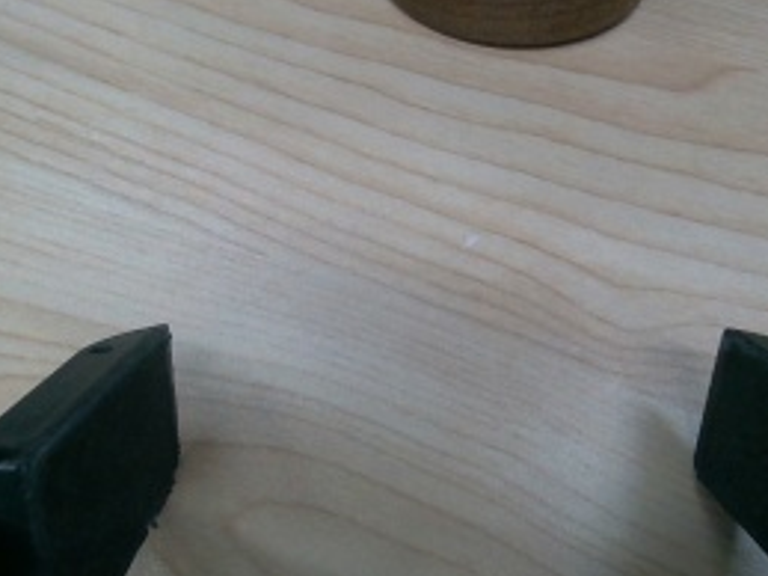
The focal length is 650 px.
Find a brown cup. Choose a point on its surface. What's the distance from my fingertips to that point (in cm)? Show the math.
Where the fingertips would meet: pixel (423, 384), depth: about 11.2 cm
Brown cup: pixel (496, 13), depth: about 13.6 cm
Forward = object depth - fingertip depth = 13.6 - 11.2 = 2.4 cm
Right of the fingertips: about 1.8 cm
Down from the fingertips: about -7.7 cm
Distance = sqrt(forward^2 + right^2 + down^2) = sqrt(2.4^2 + 1.8^2 + (-7.7)^2) = 8.3 cm
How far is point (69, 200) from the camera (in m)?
0.124
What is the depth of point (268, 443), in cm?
10.1
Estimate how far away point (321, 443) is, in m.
0.101
